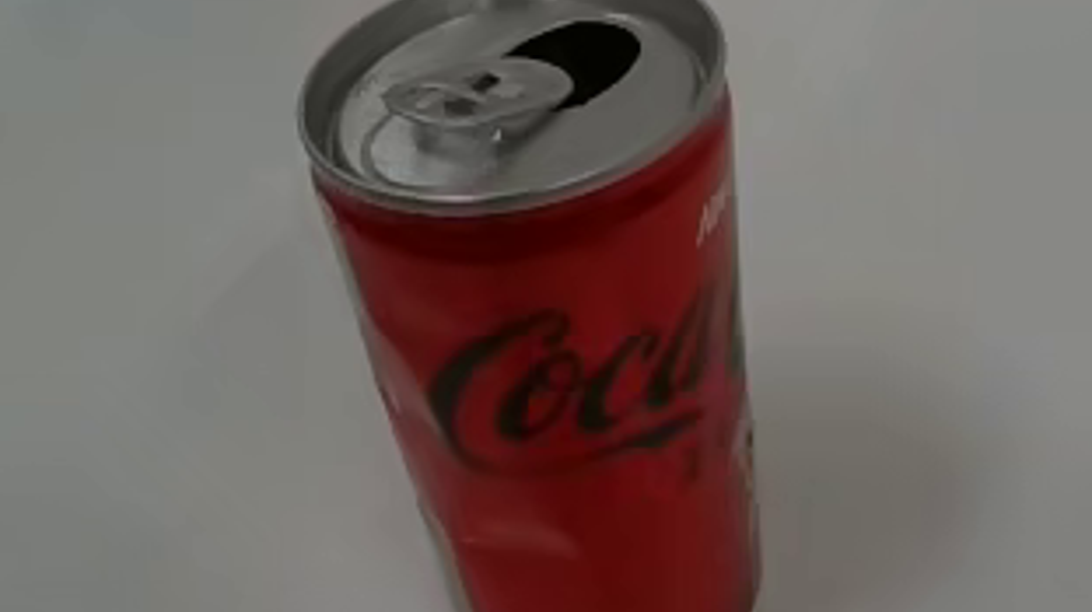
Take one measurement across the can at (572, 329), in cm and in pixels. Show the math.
True size ≈ 4.8 cm
Endpoints: (369, 343), (739, 319)
Apparent size = √((739 − 369)² + (343 − 319)²) = 371 px
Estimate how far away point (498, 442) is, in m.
0.18
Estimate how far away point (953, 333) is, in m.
0.26
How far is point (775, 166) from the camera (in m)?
0.31
